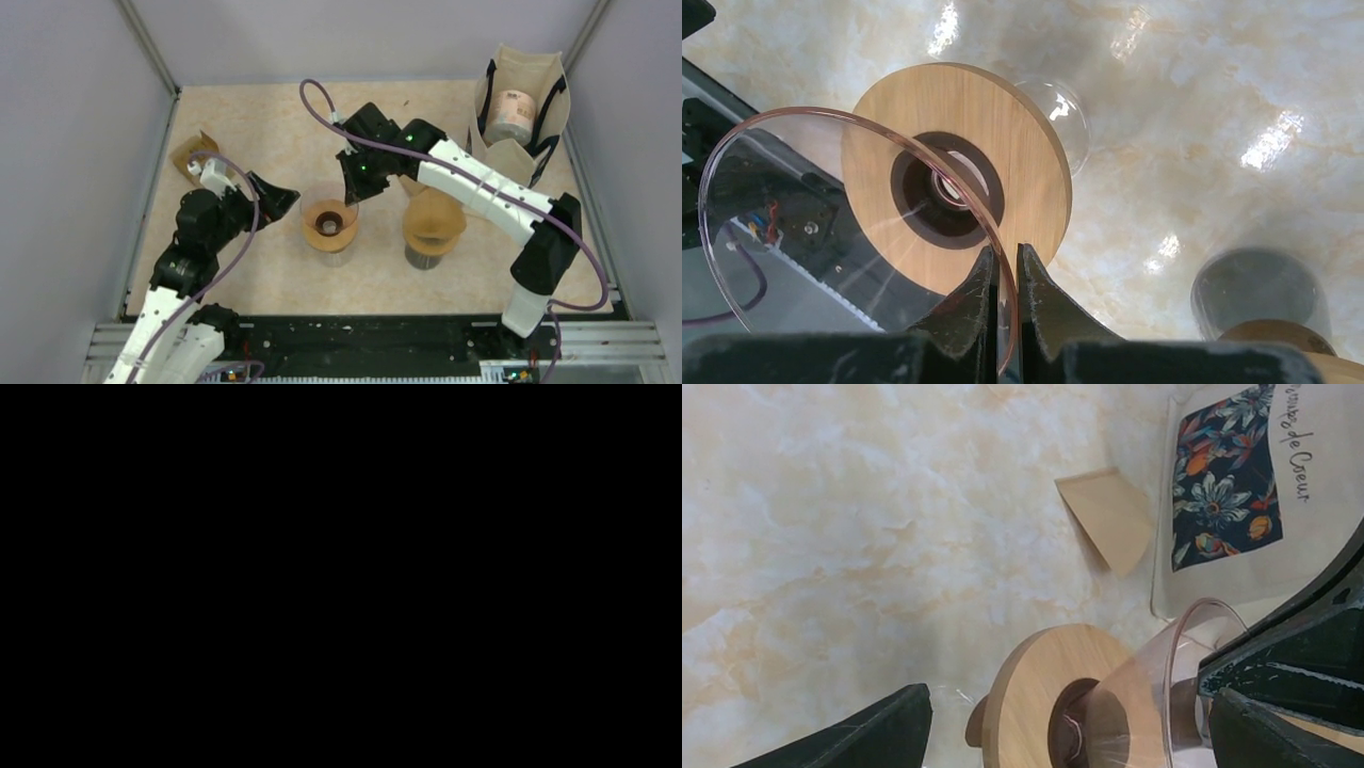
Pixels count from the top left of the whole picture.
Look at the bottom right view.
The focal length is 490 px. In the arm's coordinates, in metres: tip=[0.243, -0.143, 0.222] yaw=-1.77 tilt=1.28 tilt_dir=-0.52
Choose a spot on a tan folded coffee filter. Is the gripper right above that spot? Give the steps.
Tan folded coffee filter: pixel (1107, 520)
Spot straight below the gripper: (817, 735)
Offset right in the image ≈ 0.243 m
Offset up in the image ≈ 0.229 m
Image right, in the arm's axes = (cos(yaw), sin(yaw)) = (cos(-1.77), sin(-1.77)) = (-0.198, -0.980)
Image up, in the arm's axes = (-sin(yaw), cos(yaw)) = (0.980, -0.198)
Move = offset right × image right + offset up × image up = 0.243 × (-0.198, -0.980) + 0.229 × (0.980, -0.198) = (0.176, -0.283) m
Target = tip + move = (0.243, -0.143) + (0.176, -0.283) = (0.419, -0.426) m
Distance to move = √(0.176² + (-0.283)²) = 0.333 m
Lined up (within 0.02 m)? 0.333 ≥ 0.02, so no
